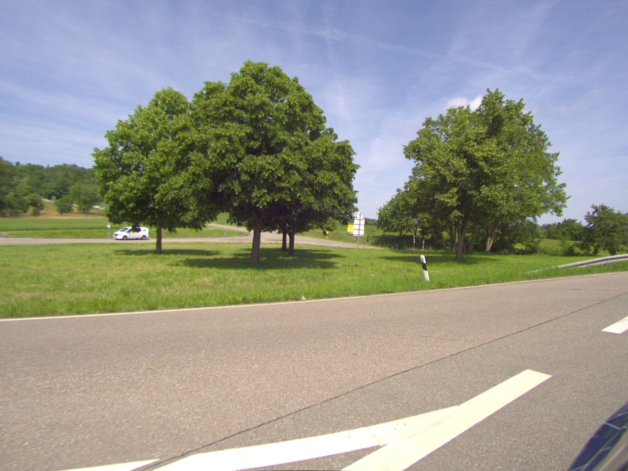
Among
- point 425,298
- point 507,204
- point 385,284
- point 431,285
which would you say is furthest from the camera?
point 507,204

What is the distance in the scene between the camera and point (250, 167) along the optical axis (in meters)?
16.7

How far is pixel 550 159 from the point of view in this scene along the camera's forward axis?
120 feet

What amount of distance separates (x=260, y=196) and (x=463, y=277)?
8.75 metres

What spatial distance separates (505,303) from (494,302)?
218 mm

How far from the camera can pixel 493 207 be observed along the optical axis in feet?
82.6

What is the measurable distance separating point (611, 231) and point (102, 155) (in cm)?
6560

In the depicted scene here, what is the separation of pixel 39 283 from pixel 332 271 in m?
11.9

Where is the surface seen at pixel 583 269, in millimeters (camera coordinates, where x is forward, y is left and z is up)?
(15973, -10811, -1296)

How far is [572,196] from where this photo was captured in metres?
39.4

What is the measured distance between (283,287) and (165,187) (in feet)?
33.5

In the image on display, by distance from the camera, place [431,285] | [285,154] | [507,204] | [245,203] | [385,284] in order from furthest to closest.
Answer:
[507,204] > [245,203] > [285,154] > [431,285] > [385,284]

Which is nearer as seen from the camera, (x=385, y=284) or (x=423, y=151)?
(x=385, y=284)

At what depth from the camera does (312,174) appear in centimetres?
1917

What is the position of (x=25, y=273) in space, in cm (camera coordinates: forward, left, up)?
(1568, 1184, -151)

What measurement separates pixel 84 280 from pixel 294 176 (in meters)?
9.28

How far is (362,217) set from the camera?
6322 cm

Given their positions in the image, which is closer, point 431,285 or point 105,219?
point 431,285

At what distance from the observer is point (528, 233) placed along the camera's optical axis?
65.3 meters

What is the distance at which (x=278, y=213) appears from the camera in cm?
2303

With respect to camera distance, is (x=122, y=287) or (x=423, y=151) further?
(x=423, y=151)

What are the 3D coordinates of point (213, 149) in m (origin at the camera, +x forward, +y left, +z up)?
(16.30, 4.26, 3.48)

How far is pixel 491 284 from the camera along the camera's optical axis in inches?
483
